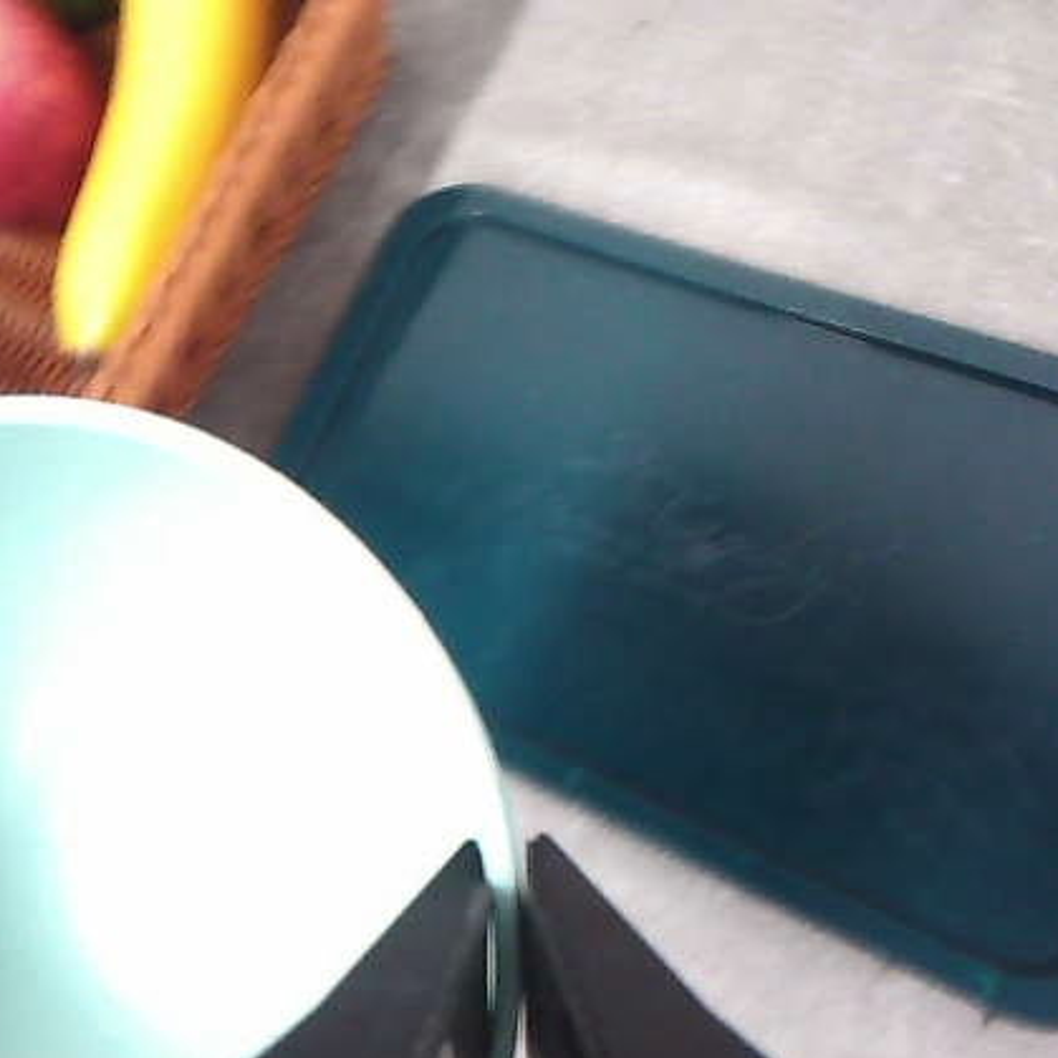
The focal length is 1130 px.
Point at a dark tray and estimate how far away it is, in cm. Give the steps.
Position in the image: (890, 607)
Edges: (667, 836), (871, 306)
Apparent size = √((871 − 667)² + (836 − 306)²) = 568 px
True size ≈ 15.5 cm
Distance = focal length × true size / apparent size = 1130 × 15.5 / 568 = 30.8 cm
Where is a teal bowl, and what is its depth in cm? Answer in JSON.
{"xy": [82, 751], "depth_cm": 17.6}
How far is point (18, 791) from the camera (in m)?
0.177
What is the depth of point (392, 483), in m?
0.338
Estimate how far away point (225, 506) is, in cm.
14.1
